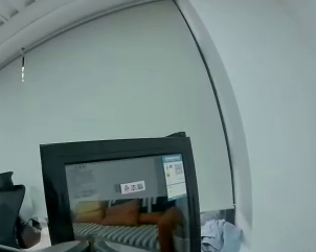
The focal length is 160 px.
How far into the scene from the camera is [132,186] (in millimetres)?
320

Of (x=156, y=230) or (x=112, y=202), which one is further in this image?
(x=156, y=230)

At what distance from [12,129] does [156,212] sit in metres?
1.75

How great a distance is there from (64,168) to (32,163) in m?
1.34

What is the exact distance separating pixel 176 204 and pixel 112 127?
96.4 centimetres

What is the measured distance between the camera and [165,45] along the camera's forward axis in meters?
1.42

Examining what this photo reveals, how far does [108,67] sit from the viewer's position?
53.65 inches

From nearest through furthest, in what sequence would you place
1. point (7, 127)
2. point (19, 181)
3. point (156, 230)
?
point (156, 230)
point (19, 181)
point (7, 127)

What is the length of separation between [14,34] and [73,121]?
1.34 m

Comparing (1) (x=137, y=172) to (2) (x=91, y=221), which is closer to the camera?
(2) (x=91, y=221)

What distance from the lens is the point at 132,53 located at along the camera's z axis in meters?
1.40

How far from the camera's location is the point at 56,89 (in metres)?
1.31

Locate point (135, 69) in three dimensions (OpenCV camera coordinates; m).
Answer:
(-0.169, -0.480, 1.358)

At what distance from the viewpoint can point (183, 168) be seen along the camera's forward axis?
16.54 inches

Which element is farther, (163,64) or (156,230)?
(163,64)

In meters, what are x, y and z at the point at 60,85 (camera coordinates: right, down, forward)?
(-0.883, -0.435, 1.321)

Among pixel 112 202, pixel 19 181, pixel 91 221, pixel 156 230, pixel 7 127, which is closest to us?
pixel 91 221

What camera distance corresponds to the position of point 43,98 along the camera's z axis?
4.216 feet

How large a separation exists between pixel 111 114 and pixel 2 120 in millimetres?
1319

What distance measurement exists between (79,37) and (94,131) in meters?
1.05

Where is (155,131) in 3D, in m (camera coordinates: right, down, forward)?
(-0.018, 0.038, 1.234)

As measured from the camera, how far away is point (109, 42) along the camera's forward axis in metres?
1.43

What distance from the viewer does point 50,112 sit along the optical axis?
49.27 inches
